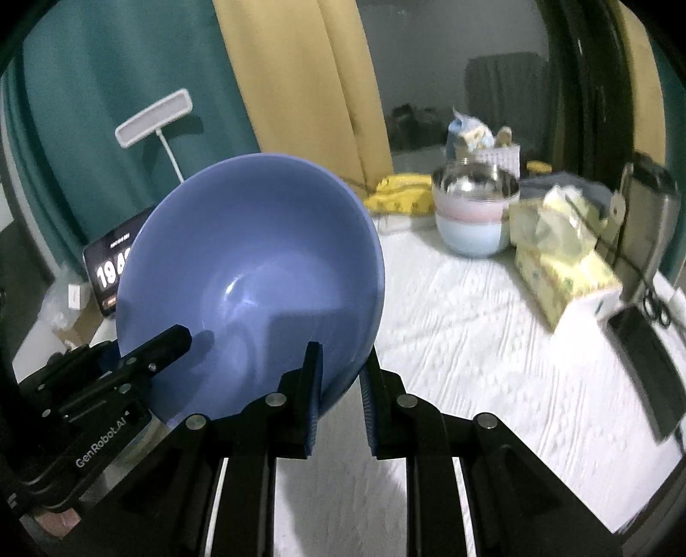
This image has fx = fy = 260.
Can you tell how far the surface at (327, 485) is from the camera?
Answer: It's roughly 16.0 centimetres from the lens.
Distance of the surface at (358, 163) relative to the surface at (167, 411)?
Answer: Close to 45.4 centimetres.
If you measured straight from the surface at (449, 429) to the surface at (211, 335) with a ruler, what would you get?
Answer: My estimate is 16.9 centimetres.
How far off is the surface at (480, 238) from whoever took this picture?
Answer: 27.5 centimetres.
